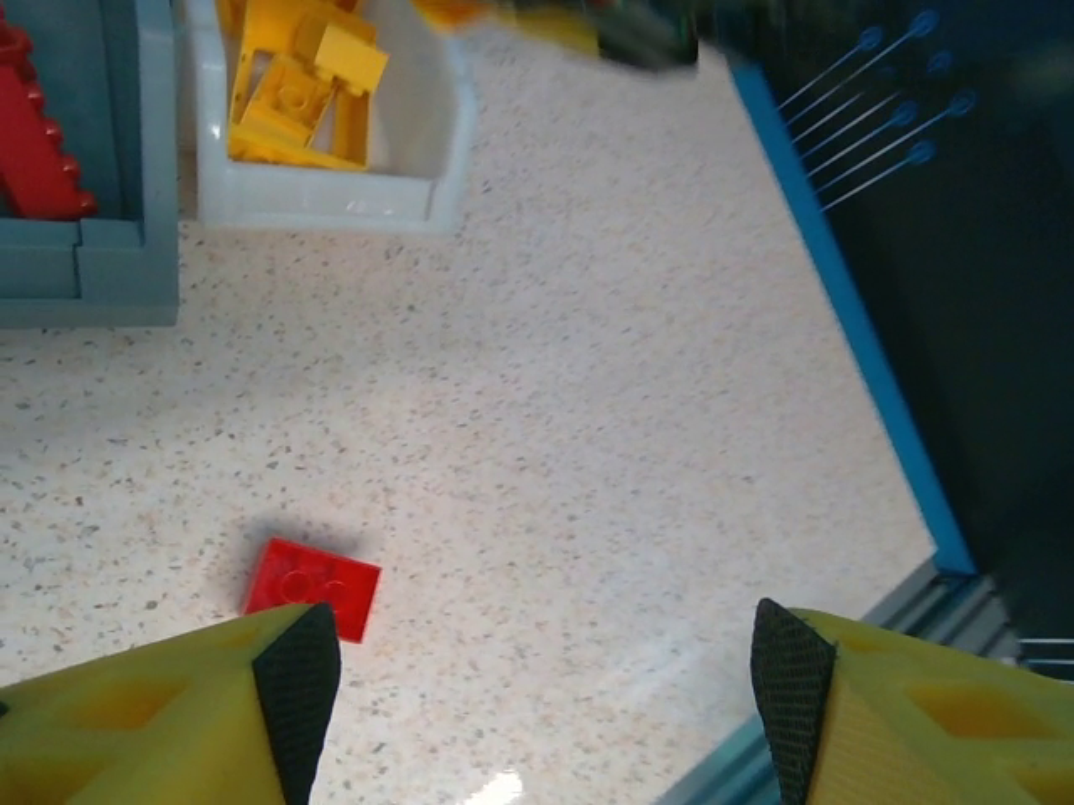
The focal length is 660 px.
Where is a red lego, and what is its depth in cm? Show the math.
Location: (296, 574)
Edge pixels: (256, 573), (370, 606)
Size in pixels = √((370 - 256)² + (606 - 573)²) = 119 px
True size ≈ 4.7 cm
Depth = focal length × true size / size in pixels = 660 × 4.7 / 119 = 26.1 cm
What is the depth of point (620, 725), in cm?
34.2
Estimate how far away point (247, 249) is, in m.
0.311
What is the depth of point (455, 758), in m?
0.293
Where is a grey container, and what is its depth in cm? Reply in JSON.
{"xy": [103, 269], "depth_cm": 22.3}
